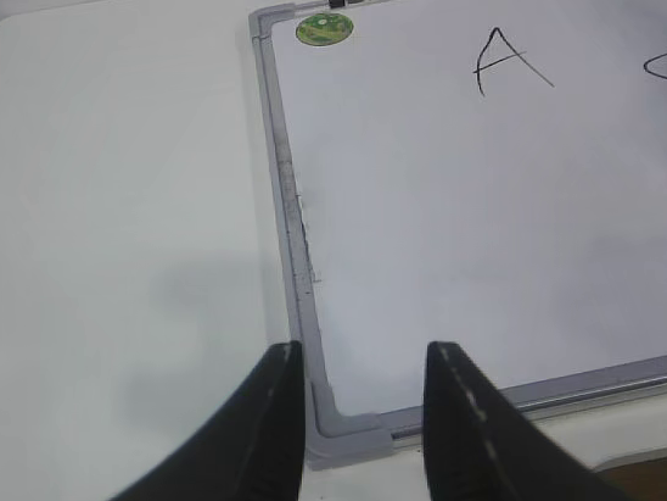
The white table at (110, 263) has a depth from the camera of forty centimetres.
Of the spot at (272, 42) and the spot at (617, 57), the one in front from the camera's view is the spot at (617, 57).
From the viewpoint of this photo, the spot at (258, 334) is thirty-five centimetres away.
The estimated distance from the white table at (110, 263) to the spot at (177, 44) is twenty-six centimetres.
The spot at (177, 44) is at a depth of fifty-seven centimetres.
